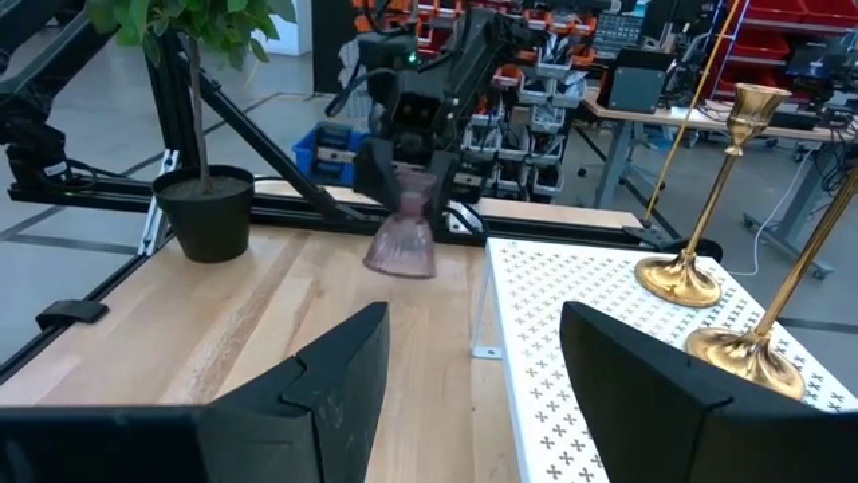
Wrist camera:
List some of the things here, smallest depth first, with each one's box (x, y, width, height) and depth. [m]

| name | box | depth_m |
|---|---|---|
| gold candlestick | [686, 168, 172, 232] | 0.268 |
| white perforated metal stand | [487, 239, 371, 244] | 0.346 |
| gold candlestick | [635, 83, 156, 224] | 0.349 |
| potted plant | [86, 0, 209, 263] | 0.514 |
| black computer monitor | [786, 38, 65, 44] | 3.908 |
| red plastic bin | [732, 30, 58, 30] | 4.081 |
| red plastic bin | [716, 67, 72, 31] | 4.130 |

